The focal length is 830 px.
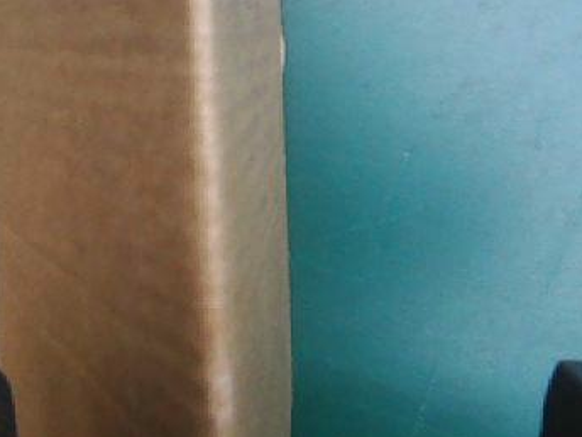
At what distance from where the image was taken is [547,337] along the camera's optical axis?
7.87 inches

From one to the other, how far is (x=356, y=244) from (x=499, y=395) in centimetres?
5.0

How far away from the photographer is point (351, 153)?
0.635 feet

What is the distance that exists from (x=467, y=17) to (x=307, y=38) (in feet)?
0.117

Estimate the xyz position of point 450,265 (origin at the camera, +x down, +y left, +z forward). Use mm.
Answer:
(11, -37, 197)

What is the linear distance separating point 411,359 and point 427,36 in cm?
7.6

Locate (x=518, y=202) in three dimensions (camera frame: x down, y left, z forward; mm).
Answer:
(-4, -52, 194)

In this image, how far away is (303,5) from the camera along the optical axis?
18.7 centimetres

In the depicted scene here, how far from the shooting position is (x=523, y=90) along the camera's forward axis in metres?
0.189

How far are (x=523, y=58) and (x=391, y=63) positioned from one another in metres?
0.029

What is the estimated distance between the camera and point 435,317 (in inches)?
7.87

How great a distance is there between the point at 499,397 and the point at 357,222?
5.4 centimetres

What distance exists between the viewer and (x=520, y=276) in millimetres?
197

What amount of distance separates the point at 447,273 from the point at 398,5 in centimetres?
6.3

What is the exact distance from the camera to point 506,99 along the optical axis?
19.0 centimetres

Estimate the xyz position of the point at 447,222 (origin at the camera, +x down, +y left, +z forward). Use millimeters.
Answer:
(1, -36, 196)

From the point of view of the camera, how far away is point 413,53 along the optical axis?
18.9cm

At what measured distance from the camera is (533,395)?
0.203 meters
